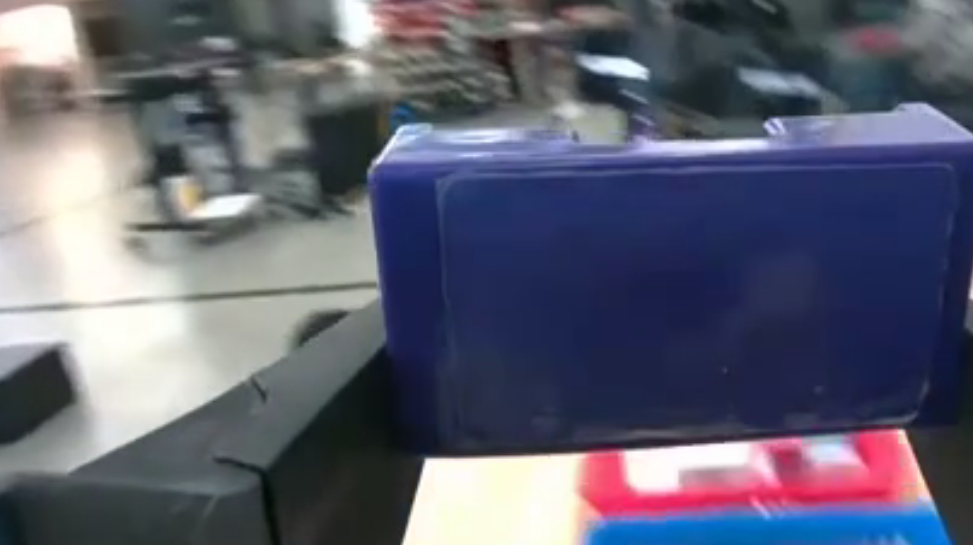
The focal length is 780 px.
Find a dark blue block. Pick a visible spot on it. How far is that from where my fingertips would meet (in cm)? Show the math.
Where the fingertips would meet: at (668, 308), depth ≈ 11.0 cm
Dark blue block: at (650, 292), depth ≈ 8.5 cm
Ahead = object depth − fingertip depth = 8.5 − 11.0 = -2.5 cm
Right of the fingertips ≈ -0.4 cm
Down from the fingertips ≈ -0.6 cm
Distance = √(ahead² + right² + down²) = √((-2.5)² + (-0.4)² + (-0.6)²) = 2.6 cm
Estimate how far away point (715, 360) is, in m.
0.088
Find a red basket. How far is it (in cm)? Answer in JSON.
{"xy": [795, 481], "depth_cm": 36.8}
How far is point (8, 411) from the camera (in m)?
2.315
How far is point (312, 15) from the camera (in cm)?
496.3
